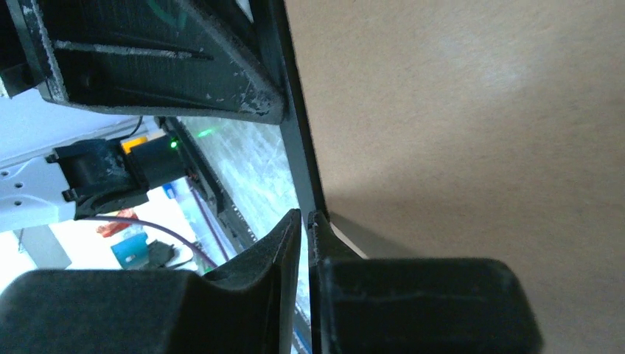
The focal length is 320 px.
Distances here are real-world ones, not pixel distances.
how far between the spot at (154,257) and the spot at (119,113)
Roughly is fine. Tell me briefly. My estimate is 261 cm.
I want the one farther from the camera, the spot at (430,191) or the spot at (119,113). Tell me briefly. The spot at (119,113) is further.
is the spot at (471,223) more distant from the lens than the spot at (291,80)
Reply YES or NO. NO
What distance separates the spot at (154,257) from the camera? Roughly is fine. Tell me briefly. The camera is 238 cm from the spot at (154,257).
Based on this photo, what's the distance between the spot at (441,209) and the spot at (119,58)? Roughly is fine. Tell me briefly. roughly 13 cm
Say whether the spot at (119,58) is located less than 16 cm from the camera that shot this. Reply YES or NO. YES
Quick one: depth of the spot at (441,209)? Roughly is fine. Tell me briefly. The depth is 9 cm.
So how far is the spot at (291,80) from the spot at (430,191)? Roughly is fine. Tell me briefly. Around 7 cm, point to point.
